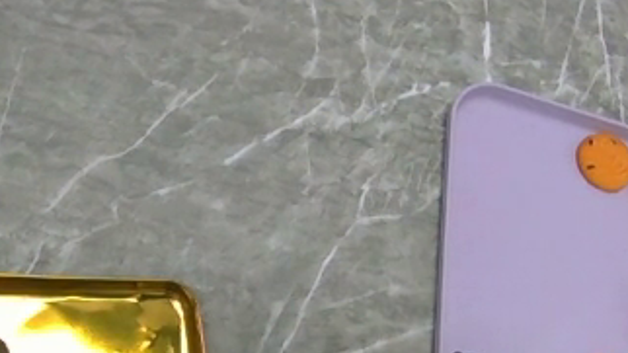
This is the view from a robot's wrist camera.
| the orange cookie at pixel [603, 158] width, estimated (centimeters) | 4.0 |
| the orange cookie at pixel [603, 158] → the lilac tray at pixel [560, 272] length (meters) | 0.093 |
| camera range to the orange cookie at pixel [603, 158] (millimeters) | 506 |
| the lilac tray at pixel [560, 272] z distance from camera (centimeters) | 47.3 |
